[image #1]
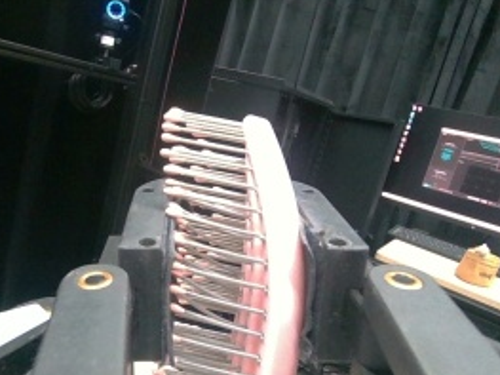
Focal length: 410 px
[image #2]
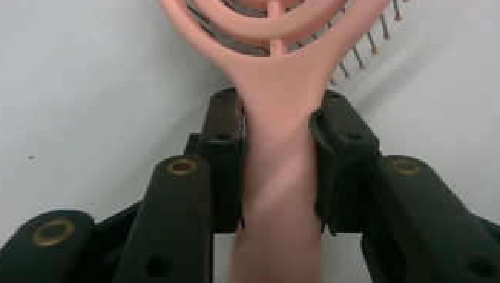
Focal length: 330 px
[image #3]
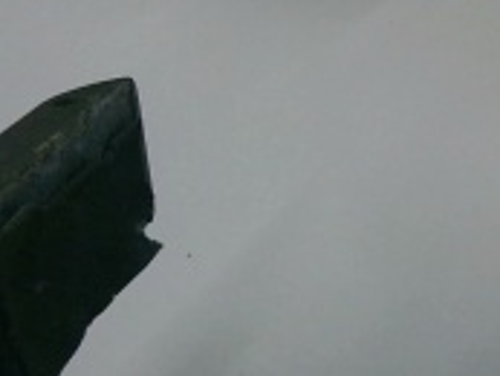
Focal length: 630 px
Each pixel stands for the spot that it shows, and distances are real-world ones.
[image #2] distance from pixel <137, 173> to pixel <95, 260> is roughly six centimetres
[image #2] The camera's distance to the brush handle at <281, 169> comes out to eight centimetres.
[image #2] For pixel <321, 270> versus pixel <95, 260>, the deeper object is pixel <321, 270>.
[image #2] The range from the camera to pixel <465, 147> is eleven centimetres.
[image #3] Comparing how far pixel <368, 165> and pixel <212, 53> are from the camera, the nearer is pixel <368, 165>.
